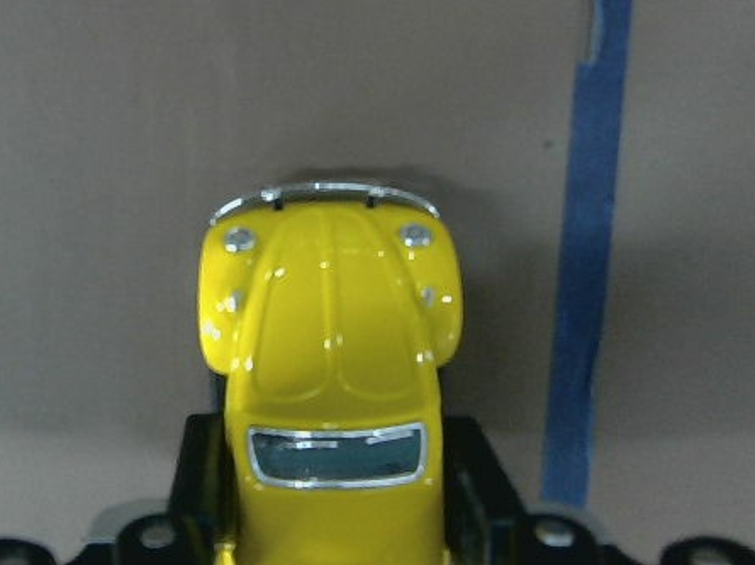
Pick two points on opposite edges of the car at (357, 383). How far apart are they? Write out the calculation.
Actual size ≈ 3.7 cm
Edges: (226, 383), (438, 383)
Size in pixels = 438 - 226 = 212 px
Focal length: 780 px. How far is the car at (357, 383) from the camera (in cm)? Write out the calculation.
Distance = focal length × actual size / size in pixels = 780 × 3.7 / 212 = 13.6 cm
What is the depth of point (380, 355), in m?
0.139
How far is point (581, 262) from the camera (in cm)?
16.3
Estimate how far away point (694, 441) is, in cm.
16.9
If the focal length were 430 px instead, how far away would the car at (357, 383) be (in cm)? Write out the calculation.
Distance = focal length × actual size / size in pixels = 430 × 3.7 / 212 = 7.5 cm
